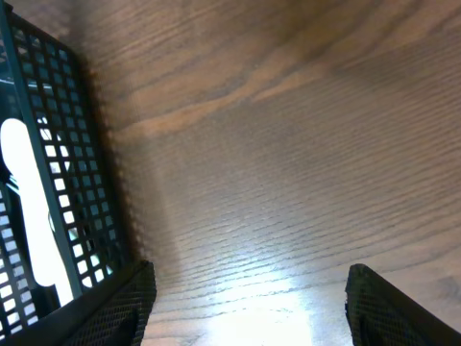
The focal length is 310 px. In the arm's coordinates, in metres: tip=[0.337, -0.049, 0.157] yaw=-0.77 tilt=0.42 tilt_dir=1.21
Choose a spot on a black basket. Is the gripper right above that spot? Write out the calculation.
Black basket: at (15, 82)
Where the gripper would land: (285, 205)
Error right in the image: about -0.171 m
Error up in the image: about 0.087 m
Image right, in the arm's axes = (cos(yaw), sin(yaw)) = (cos(-0.77), sin(-0.77)) = (0.718, -0.696)
Image up, in the arm's axes = (-sin(yaw), cos(yaw)) = (0.696, 0.718)
Move = error right * image right + error up * image up = -0.171 * (0.718, -0.696) + 0.087 * (0.696, 0.718) = (-0.062, 0.181) m
Goal = tip + move = (0.337, -0.049) + (-0.062, 0.181) = (0.275, 0.132) m
Length of the move = sqrt((-0.062)^2 + 0.181^2) = 0.191 m
Lined up (within 0.02 m)? 0.191 >= 0.02, so no
